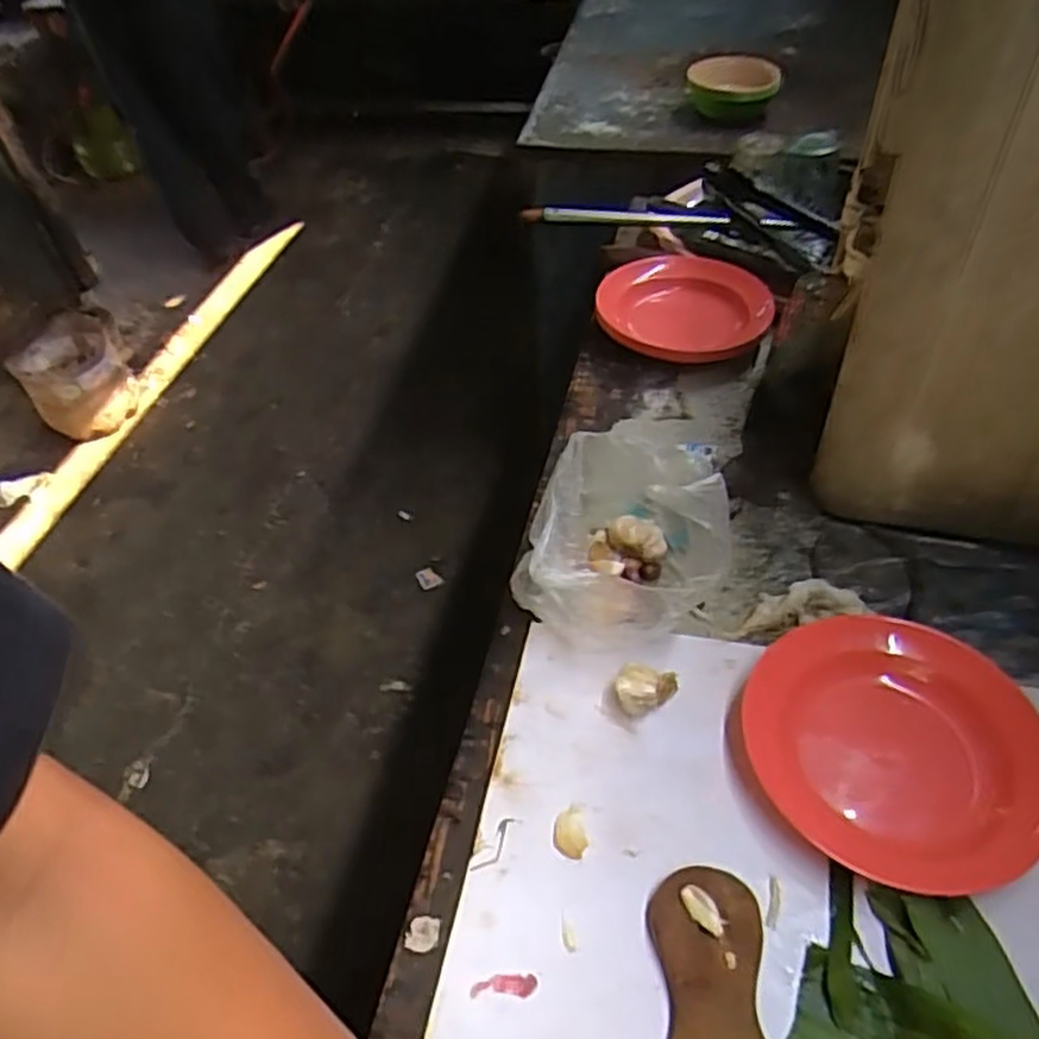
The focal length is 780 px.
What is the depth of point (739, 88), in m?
1.343
